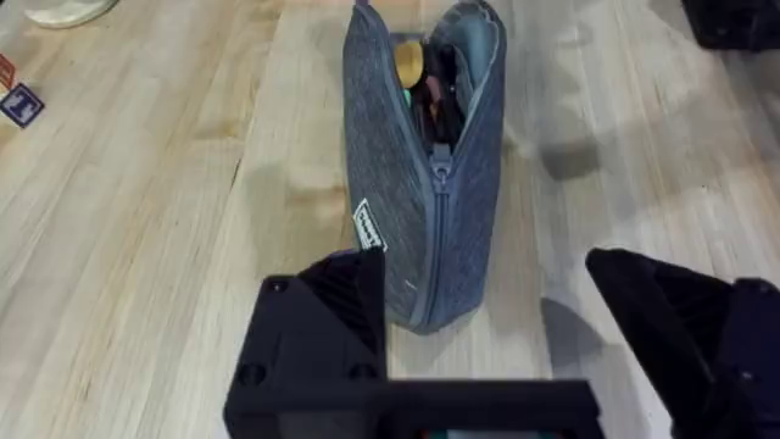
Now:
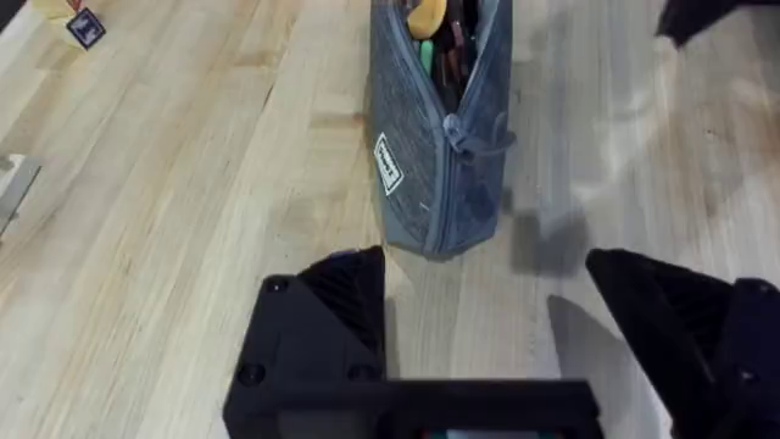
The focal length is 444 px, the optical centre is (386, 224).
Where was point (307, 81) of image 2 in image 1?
[278, 152]
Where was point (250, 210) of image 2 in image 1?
[227, 308]
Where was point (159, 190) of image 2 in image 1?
[118, 292]
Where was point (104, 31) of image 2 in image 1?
[42, 105]
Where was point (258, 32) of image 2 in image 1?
[220, 99]
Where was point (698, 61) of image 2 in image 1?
[680, 111]
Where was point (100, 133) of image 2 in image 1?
[44, 226]
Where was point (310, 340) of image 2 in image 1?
on the gripper
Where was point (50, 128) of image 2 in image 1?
out of view
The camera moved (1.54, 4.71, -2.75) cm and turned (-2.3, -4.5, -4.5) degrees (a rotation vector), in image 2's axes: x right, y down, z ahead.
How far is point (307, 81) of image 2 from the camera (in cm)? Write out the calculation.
Same point in image 1: (278, 152)
Lens distortion: small
With the camera's turn undone = (278, 152) rotated by (2.3, 4.5, 4.5) degrees = (320, 128)
Shift in y = 128 - 81 = 47 px
Pixels from centre = 128 - 224 = -96 px
Depth = (focal length * move down - pixels from centre * move ahead) / shift = (444 * 4.71 - (-96) * (-2.75)) / 47 = (2091.24 - 264) / 47 = 1827.24 / 47 = 38.9 cm
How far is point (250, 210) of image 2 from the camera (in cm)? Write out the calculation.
Same point in image 1: (227, 308)
Lens distortion: small
With the camera's turn undone = (227, 308) rotated by (2.3, 4.5, 4.5) degrees = (261, 277)
Shift in y = 277 - 210 = 67 px
Pixels from centre = 277 - 224 = 53 px
Depth = (focal length * move down - pixels from centre * move ahead) / shift = (444 * 4.71 - 53 * (-2.75)) / 67 = (2091.24 - (-145.75)) / 67 = 2236.99 / 67 = 33.4 cm
